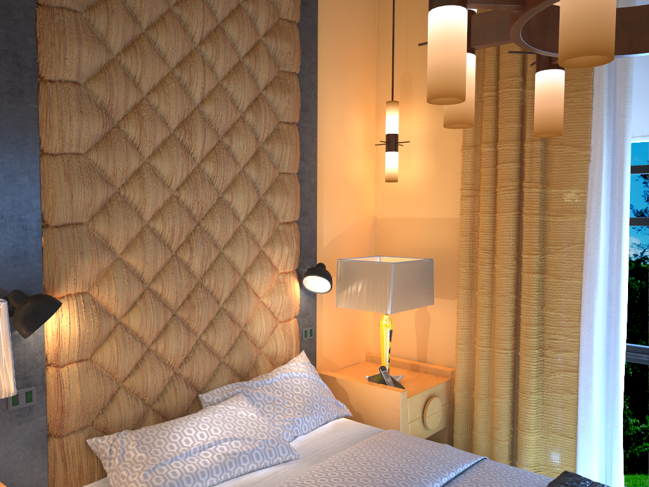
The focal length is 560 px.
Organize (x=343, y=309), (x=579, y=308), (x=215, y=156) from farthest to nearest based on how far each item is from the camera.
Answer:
(x=343, y=309)
(x=579, y=308)
(x=215, y=156)

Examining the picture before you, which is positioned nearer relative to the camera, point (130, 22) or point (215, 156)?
point (130, 22)

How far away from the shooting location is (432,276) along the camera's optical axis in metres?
3.58

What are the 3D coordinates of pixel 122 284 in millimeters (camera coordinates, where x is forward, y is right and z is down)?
(2511, -905, 130)

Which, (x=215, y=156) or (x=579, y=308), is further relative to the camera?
(x=579, y=308)

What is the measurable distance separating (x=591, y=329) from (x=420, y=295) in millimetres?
967

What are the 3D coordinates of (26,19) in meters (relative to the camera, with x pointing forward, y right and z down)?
(2.20, -1.17, -0.92)

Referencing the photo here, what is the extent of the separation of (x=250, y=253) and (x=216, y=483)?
1.21m

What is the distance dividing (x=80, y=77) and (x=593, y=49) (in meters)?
2.08

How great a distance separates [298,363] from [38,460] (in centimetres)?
141

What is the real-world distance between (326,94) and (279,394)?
1.92m

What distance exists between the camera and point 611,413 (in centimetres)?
308

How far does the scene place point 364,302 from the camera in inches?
132

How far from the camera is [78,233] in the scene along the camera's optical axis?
92.9 inches

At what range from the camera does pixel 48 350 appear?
2315mm

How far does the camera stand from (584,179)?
305 cm

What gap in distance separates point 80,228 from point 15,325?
0.48 meters

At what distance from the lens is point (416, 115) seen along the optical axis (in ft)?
12.7

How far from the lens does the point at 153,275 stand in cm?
265

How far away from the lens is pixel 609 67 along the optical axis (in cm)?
299

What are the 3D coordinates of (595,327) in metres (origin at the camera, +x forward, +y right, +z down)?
(3.04, 1.46, 0.39)

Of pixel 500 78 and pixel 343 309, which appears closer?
pixel 500 78

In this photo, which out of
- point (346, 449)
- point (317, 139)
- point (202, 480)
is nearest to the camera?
point (202, 480)
